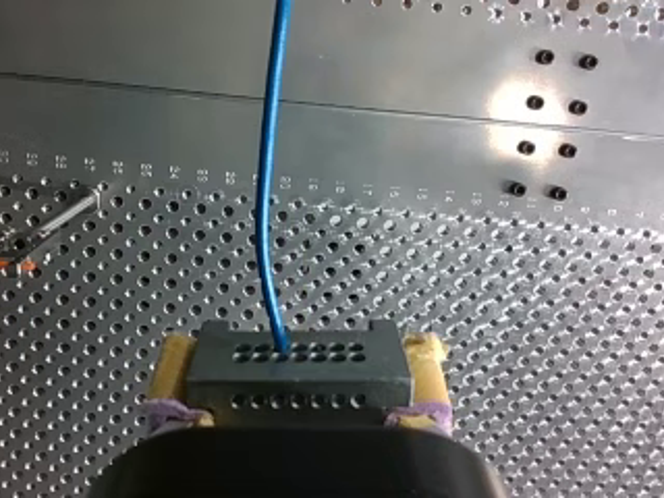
Question: Give an estimate of the distance between the spot at column 347, row 308 and the spot at column 609, row 262.
A. 125mm B. 198mm
Answer: B

Question: Where along the depth axis is the spot at column 115, row 351, counting from the camera?
A. 110mm B. 480mm C. 230mm
Answer: B

Question: How long would a straight line from the spot at column 476, row 189 to the spot at column 611, row 152 be?
A. 97mm B. 49mm C. 69mm D. 135mm
Answer: A

